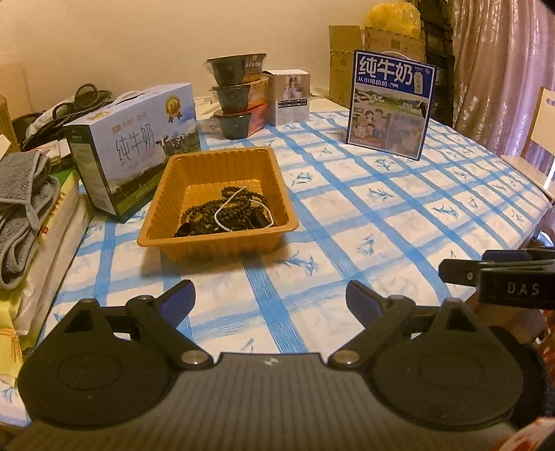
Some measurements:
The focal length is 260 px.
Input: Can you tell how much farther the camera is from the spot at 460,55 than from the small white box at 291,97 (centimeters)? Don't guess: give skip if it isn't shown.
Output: Approximately 48 centimetres.
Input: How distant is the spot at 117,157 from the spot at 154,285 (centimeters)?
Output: It's about 24 centimetres.
